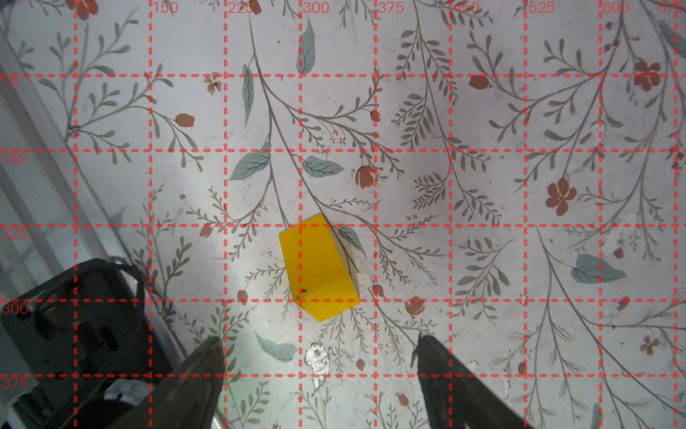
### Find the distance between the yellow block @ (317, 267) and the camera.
12.5 centimetres

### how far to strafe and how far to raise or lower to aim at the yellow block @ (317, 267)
left by 0.2 centimetres; up by 0.7 centimetres

